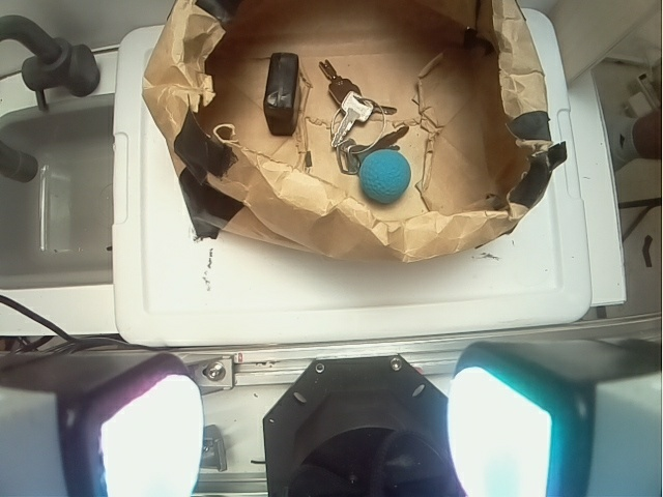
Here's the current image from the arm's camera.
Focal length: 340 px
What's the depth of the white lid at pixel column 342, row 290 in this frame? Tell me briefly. Looks like 10.8 inches.
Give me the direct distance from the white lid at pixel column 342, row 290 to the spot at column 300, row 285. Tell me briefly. It's about 1.3 inches.
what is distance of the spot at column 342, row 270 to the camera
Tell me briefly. Roughly 10.8 inches from the viewpoint.
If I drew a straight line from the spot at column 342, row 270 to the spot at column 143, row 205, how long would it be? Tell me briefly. Around 6.9 inches.
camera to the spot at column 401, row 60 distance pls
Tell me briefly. Its depth is about 11.2 inches.
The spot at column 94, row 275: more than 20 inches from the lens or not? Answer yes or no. No
